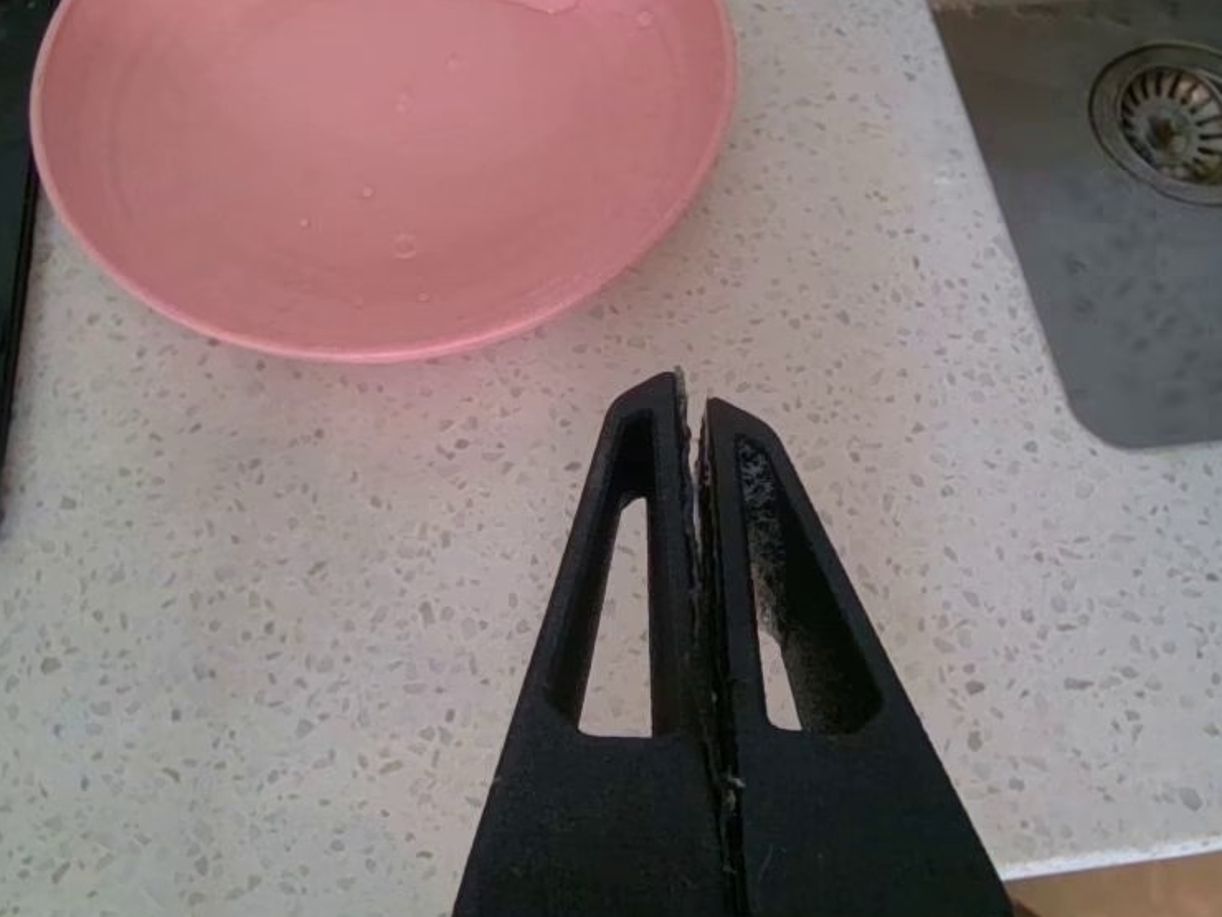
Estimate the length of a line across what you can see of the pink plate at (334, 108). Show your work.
Actual size: about 20.4 cm
Edges: (30, 108), (732, 108)
Size in pixels = 732 - 30 = 702 px
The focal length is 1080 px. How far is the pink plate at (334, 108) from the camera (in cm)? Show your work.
Distance = focal length * actual size / size in pixels = 1080 * 20.4 / 702 = 31.4 cm
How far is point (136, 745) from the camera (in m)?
0.255
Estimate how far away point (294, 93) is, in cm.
34.7
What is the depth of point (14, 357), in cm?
30.0
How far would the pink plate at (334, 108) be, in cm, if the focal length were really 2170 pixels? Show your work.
Distance = focal length * actual size / size in pixels = 2170 * 20.4 / 702 = 63.1 cm
